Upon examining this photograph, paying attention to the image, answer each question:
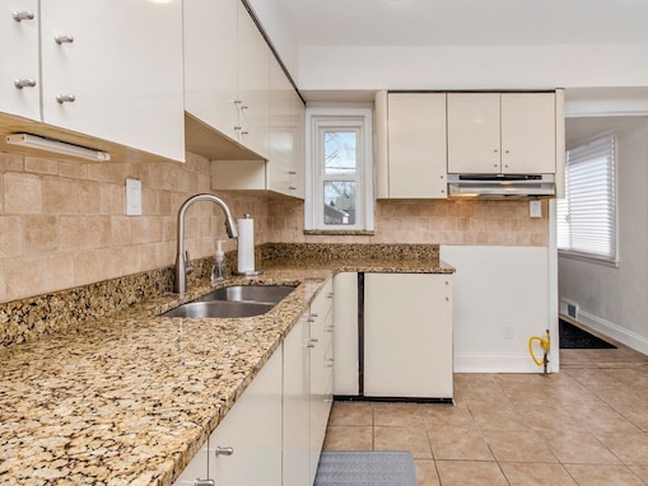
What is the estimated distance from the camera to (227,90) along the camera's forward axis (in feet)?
5.37

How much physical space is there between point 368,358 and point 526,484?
1153 mm

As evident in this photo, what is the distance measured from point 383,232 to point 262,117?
5.30ft

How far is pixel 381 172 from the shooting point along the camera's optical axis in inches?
122

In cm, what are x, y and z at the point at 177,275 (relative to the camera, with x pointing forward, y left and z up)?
(174, 57, -13)

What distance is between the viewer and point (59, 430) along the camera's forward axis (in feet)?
1.99

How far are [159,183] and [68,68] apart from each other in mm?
1034

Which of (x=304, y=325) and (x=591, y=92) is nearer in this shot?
(x=304, y=325)

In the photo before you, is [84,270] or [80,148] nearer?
[80,148]

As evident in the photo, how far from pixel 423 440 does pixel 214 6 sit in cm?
221

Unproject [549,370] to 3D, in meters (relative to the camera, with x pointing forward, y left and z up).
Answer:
(3.29, -1.71, -0.97)

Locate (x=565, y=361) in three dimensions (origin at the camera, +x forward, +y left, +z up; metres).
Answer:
(3.54, -1.98, -0.98)

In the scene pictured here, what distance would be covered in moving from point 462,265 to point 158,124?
9.07 feet

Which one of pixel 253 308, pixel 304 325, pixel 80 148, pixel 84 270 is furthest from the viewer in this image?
pixel 253 308

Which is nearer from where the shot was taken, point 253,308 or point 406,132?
point 253,308

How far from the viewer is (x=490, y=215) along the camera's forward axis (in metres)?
3.40

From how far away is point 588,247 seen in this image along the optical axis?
471 centimetres

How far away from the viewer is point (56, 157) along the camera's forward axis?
1070 millimetres

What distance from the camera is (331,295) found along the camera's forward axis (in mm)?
2614

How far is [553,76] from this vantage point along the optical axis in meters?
3.03

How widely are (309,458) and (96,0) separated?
161 cm

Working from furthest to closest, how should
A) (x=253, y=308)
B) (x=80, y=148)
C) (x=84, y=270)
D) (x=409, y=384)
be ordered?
(x=409, y=384), (x=253, y=308), (x=84, y=270), (x=80, y=148)

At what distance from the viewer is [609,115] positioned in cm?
331
